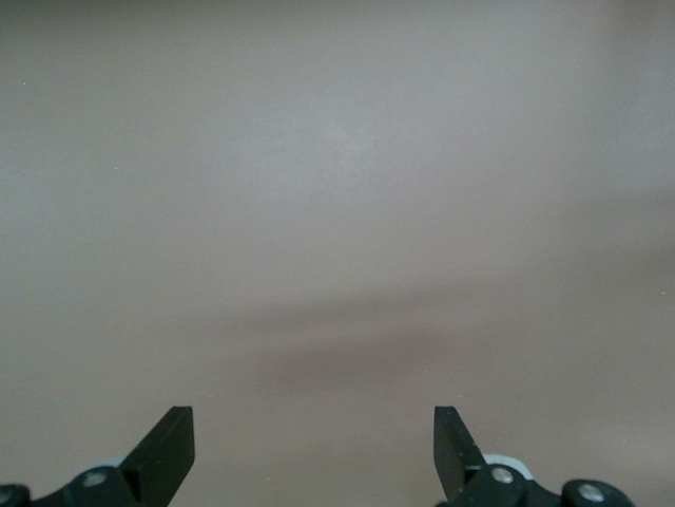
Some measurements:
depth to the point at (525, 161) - 0.60 meters.
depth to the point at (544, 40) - 0.58 meters.
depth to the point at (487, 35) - 0.58 meters.
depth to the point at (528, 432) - 0.65 meters.
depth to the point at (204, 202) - 0.60 meters.
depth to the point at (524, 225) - 0.61 meters.
